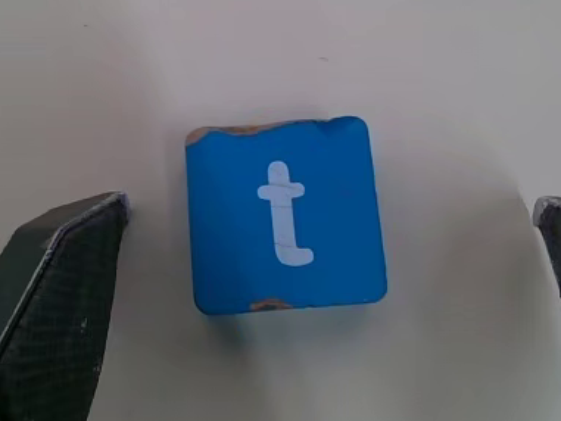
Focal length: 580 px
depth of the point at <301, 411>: 10.1 centimeters
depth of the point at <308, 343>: 10.3 centimeters
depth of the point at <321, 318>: 10.4 centimeters
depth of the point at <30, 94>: 10.8 centimeters
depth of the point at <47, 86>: 10.9 centimeters
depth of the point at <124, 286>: 10.2 centimeters
